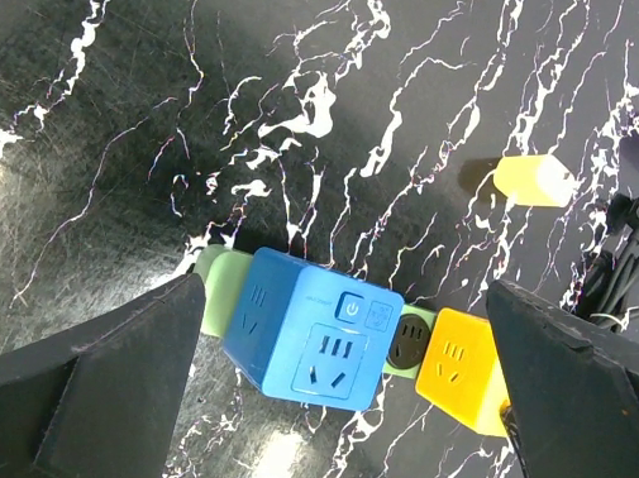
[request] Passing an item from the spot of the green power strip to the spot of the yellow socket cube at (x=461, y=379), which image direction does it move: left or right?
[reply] right
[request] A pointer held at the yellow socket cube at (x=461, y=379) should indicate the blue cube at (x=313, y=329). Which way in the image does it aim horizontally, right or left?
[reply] left
